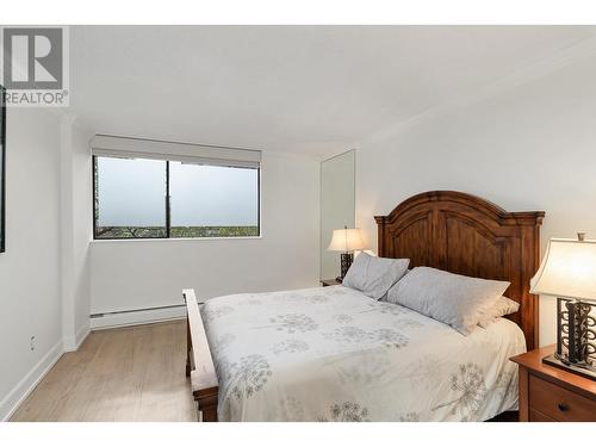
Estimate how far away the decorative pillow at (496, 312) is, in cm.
194.1
